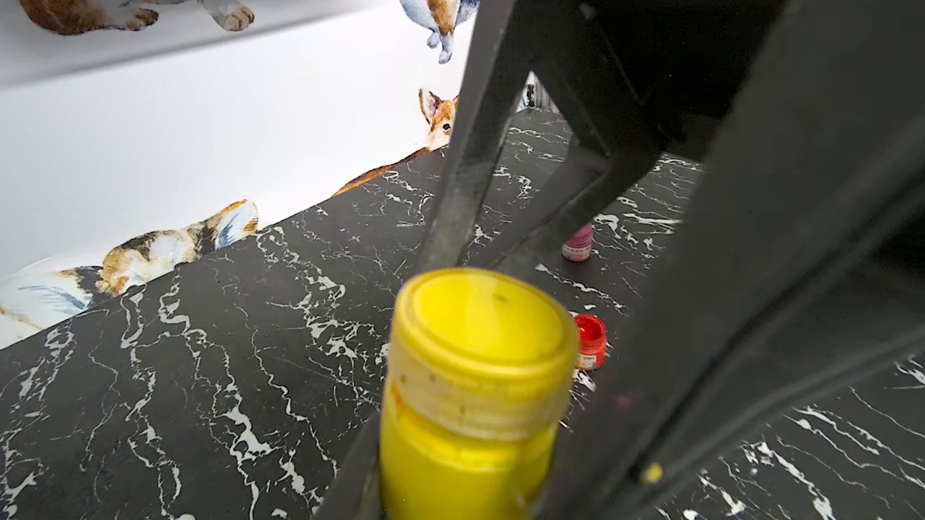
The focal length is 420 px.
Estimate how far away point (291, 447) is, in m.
0.327
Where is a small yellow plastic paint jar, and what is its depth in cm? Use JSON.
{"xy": [485, 341], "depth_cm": 6.8}
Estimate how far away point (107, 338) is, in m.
0.445
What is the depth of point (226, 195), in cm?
59.6
